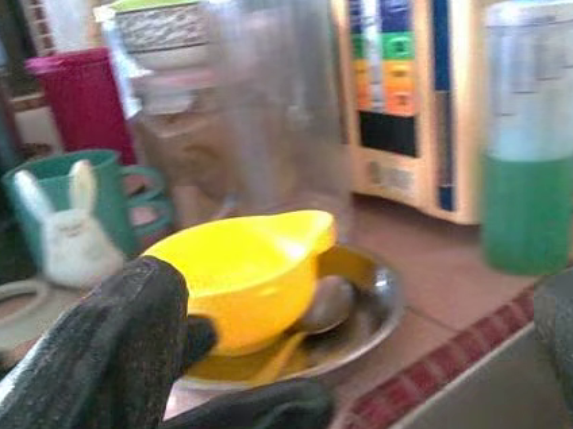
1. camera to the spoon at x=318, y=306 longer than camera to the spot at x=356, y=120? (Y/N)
N.
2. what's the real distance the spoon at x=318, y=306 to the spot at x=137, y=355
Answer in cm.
24.5 cm.
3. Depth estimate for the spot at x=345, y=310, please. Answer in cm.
32.6 cm.
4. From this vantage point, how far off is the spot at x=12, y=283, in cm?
42.5 cm.
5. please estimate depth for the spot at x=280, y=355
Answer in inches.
11.5 in.
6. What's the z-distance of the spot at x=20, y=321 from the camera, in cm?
38.0 cm.
